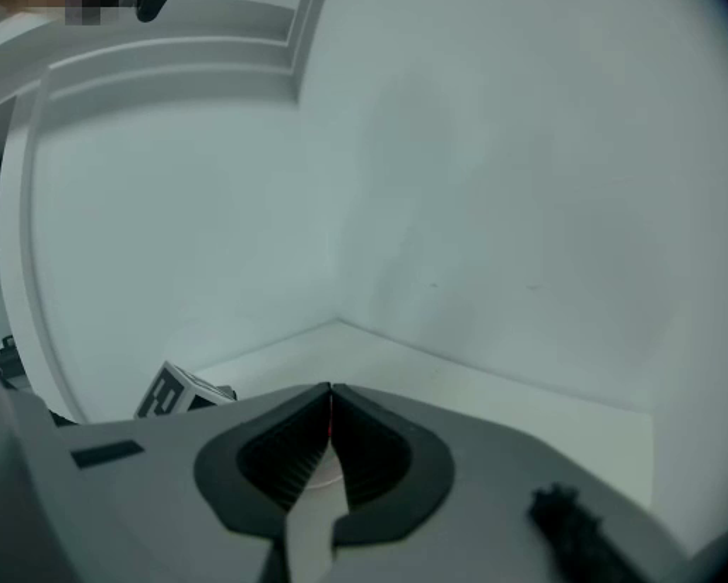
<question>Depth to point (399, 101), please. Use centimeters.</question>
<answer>33.1 centimeters</answer>
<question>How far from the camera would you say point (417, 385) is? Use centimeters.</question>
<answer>39.3 centimeters</answer>
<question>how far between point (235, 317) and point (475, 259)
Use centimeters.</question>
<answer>61.6 centimeters</answer>
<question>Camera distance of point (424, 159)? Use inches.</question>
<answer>13.6 inches</answer>
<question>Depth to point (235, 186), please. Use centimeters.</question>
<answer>50.6 centimeters</answer>
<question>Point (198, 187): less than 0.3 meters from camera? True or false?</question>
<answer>false</answer>
